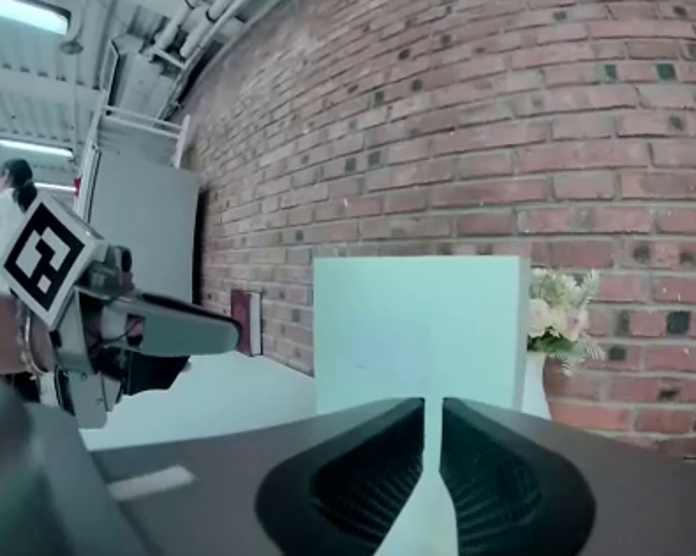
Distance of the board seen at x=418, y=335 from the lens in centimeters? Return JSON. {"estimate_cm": 22.5}
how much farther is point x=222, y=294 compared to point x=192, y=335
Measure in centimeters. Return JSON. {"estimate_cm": 103.0}
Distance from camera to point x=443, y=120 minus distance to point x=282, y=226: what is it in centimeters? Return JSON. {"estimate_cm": -38.7}
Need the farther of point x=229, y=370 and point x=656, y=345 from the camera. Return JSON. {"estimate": "point x=229, y=370"}
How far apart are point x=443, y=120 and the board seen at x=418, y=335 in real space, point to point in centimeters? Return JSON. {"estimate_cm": 48.8}
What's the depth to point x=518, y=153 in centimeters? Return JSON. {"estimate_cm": 38.3}
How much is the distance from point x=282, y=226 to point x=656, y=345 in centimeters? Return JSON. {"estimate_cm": 98.0}
